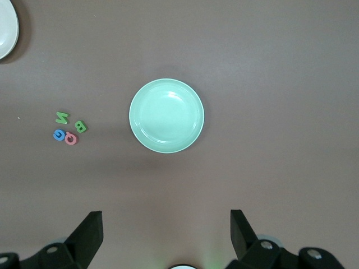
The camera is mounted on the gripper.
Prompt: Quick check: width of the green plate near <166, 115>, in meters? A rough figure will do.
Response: ~0.20 m

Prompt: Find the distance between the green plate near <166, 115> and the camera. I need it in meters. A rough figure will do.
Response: ~0.59 m

